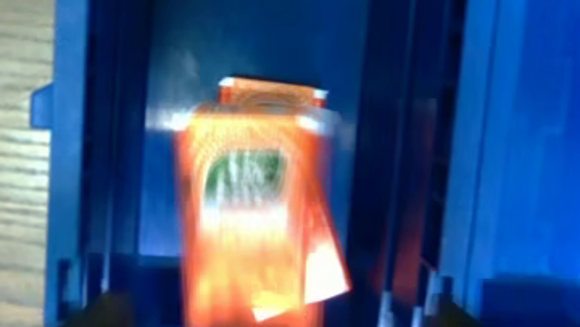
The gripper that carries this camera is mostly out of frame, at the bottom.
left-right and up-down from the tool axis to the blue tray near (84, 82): 4.0 centimeters left and 3.5 centimeters up
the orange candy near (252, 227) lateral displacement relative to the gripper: 0.7 centimeters left
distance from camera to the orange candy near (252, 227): 14.9 centimeters
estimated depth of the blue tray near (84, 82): 10.9 centimeters
